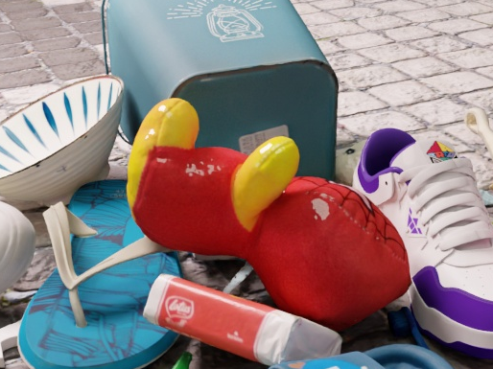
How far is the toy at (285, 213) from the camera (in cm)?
62.5
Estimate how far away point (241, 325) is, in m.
0.563
